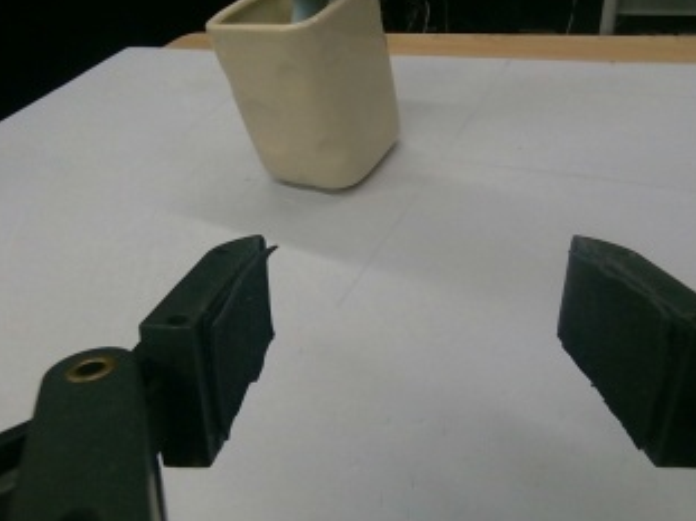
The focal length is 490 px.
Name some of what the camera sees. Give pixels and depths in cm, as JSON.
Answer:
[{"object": "cup", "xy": [307, 90], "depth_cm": 26.2}]

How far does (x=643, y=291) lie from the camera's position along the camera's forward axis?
7.5cm

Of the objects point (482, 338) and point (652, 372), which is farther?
point (482, 338)

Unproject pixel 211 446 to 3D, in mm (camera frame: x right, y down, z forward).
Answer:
(-21, 28, 76)

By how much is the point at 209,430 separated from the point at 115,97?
1.823 feet

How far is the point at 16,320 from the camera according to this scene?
0.976 feet

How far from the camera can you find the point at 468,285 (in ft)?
0.776

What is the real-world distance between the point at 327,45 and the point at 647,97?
0.225 metres

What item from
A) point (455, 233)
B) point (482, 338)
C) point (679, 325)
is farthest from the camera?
point (455, 233)

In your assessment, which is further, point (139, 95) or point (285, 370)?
point (139, 95)

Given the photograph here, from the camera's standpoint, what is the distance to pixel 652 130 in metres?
0.290

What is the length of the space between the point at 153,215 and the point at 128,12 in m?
0.935

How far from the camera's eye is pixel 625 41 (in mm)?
421

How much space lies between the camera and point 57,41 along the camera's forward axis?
37.44 inches

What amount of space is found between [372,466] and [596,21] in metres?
1.797

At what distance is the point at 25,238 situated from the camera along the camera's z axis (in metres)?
0.364

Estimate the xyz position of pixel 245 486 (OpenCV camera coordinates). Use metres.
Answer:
(-0.040, 0.088, 0.191)

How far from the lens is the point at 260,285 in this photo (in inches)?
3.75
